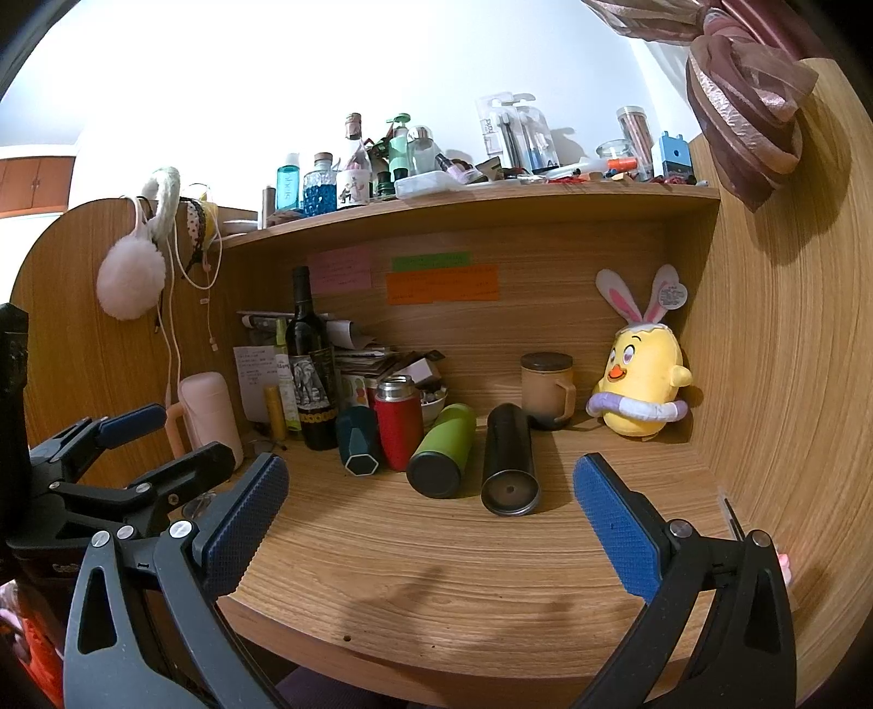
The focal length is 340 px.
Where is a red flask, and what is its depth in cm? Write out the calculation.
Location: (398, 400)
Endpoints: (378, 425), (422, 420)
Size in the image = sqrt((422 - 378)^2 + (425 - 420)^2) = 44 px
True size ≈ 6.0 cm
Depth = focal length * true size / size in the image = 340 * 6.0 / 44 = 46.4 cm
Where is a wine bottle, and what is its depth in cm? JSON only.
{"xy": [310, 360], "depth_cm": 48.9}
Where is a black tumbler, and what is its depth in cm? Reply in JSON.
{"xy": [510, 488], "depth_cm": 33.7}
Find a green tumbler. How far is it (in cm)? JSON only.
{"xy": [435, 471], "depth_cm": 37.6}
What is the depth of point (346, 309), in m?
0.67
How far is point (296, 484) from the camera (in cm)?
42.8
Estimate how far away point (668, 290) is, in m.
0.43
